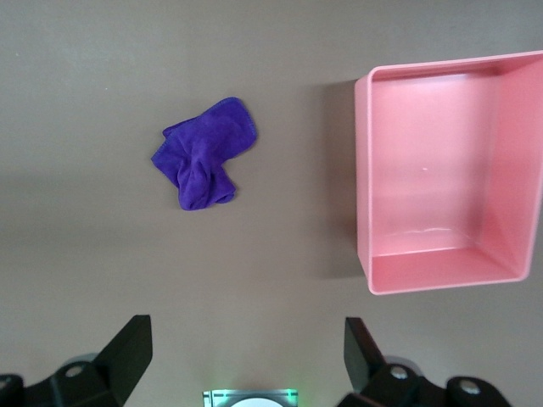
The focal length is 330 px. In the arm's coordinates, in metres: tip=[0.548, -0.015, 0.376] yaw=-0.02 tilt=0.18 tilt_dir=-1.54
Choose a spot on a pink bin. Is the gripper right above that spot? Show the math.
Pink bin: pixel (365, 195)
Where the gripper would land: (262, 172)
Offset right in the picture ≈ 0.148 m
Offset up in the picture ≈ -0.022 m
Picture right, in the arm's axes = (cos(yaw), sin(yaw)) = (cos(-0.02), sin(-0.02)) = (1.000, -0.020)
Picture up, in the arm's axes = (-sin(yaw), cos(yaw)) = (0.020, 1.000)
Move = offset right × picture right + offset up × picture up = 0.148 × (1.000, -0.020) + (-0.022) × (0.020, 1.000) = (0.148, -0.025) m
Goal = tip + move = (0.548, -0.015) + (0.148, -0.025) = (0.696, -0.040) m
Distance to move = √(0.148² + (-0.025)²) = 0.150 m
Lined up (within 0.02 m)? 0.150 ≥ 0.02, so no
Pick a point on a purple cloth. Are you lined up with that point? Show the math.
Purple cloth: pixel (204, 153)
Where the gripper would land: (262, 172)
Offset right in the picture ≈ -0.082 m
Offset up in the picture ≈ 0.038 m
Picture right, in the arm's axes = (cos(yaw), sin(yaw)) = (cos(-0.02), sin(-0.02)) = (1.000, -0.020)
Picture up, in the arm's axes = (-sin(yaw), cos(yaw)) = (0.020, 1.000)
Move = offset right × picture right + offset up × picture up = -0.082 × (1.000, -0.020) + 0.038 × (0.020, 1.000) = (-0.081, 0.040) m
Goal = tip + move = (0.548, -0.015) + (-0.081, 0.040) = (0.467, 0.025) m
Distance to move = √((-0.081)² + 0.040²) = 0.090 m
Lined up (within 0.02 m)? 0.090 ≥ 0.02, so no
